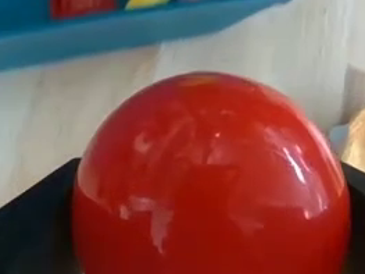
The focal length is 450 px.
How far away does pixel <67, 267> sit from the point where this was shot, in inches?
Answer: 3.4 inches.
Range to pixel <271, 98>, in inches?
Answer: 3.3 inches.
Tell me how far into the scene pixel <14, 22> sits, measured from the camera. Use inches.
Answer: 7.0 inches.
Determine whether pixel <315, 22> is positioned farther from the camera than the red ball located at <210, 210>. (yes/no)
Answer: Yes.
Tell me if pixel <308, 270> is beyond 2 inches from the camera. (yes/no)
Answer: Yes.
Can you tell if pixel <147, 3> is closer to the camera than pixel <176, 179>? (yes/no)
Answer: No.
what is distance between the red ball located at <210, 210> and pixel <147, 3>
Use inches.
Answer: 4.5 inches.
